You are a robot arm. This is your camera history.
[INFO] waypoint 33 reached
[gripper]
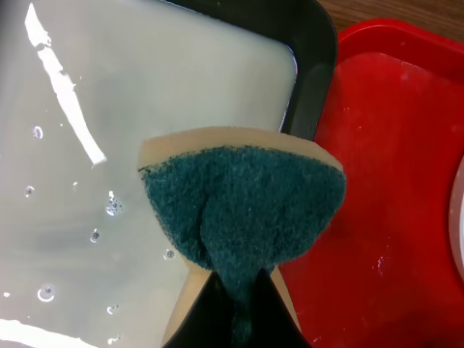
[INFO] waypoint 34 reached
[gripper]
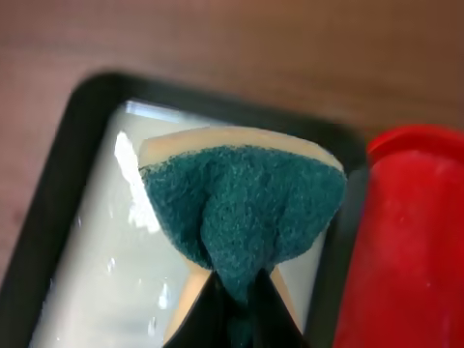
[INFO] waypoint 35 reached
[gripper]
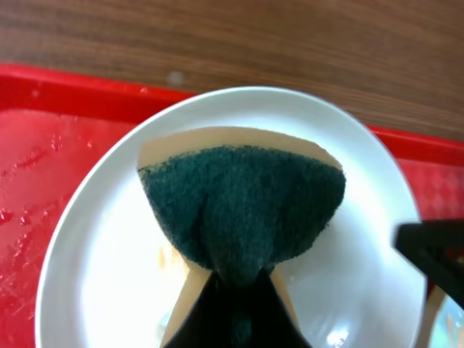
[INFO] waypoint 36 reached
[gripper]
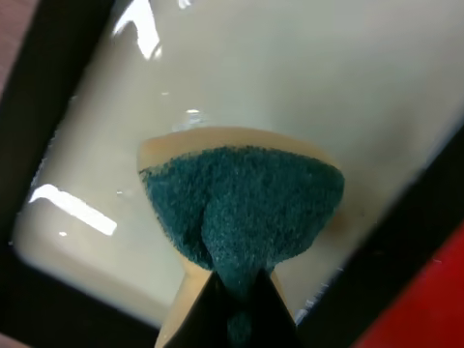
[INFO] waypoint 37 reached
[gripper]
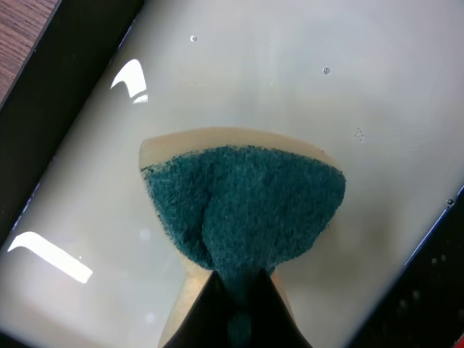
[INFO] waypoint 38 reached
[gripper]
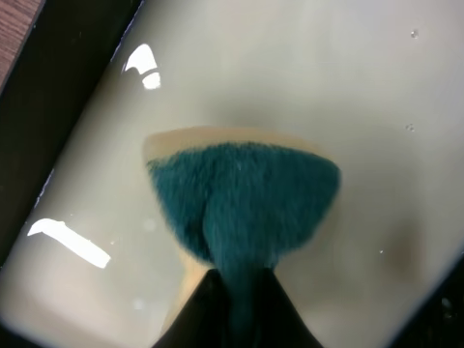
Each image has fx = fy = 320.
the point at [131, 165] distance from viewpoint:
5.3 in
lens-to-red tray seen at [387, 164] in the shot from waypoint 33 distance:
7.7 in
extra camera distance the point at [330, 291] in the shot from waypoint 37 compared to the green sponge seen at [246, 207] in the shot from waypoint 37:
2.9 in
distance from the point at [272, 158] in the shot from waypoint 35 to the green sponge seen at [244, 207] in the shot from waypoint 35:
0.5 in
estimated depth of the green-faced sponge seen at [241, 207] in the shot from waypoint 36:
3.3 in
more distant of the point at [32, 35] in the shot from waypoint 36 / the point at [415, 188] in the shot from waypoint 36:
the point at [415, 188] in the shot from waypoint 36
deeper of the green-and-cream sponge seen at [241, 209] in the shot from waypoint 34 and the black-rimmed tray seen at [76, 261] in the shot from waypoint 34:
the black-rimmed tray
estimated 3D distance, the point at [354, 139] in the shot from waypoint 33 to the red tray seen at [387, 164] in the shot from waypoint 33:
1.1 in
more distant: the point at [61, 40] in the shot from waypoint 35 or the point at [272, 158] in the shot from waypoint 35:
the point at [61, 40] in the shot from waypoint 35
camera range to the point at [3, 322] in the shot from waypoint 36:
6.1 in
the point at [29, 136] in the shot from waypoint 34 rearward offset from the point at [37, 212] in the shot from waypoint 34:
2.0 in
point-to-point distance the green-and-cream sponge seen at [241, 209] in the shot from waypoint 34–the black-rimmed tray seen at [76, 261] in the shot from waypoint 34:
7.3 in
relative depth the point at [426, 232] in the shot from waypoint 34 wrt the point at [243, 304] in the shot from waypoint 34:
5.0 in
